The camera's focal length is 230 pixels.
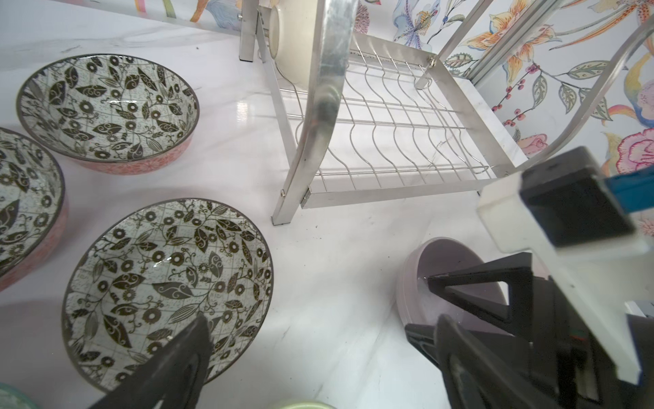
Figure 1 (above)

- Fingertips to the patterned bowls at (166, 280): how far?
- Approximately 15.9 cm
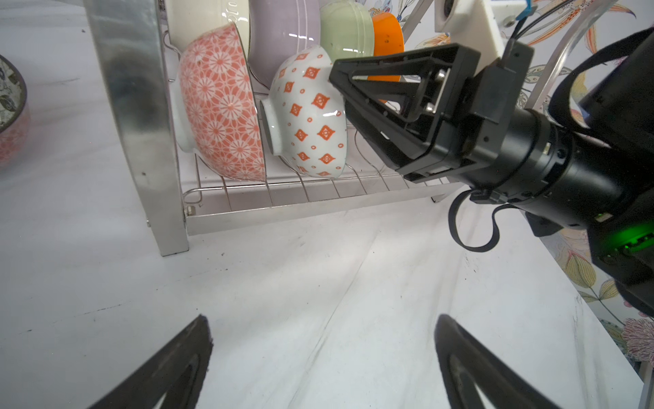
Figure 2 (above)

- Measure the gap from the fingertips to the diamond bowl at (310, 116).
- Approximately 14.3 cm
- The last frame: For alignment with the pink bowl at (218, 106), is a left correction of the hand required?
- Yes
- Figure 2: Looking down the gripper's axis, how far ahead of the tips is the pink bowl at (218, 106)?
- Approximately 9.3 cm
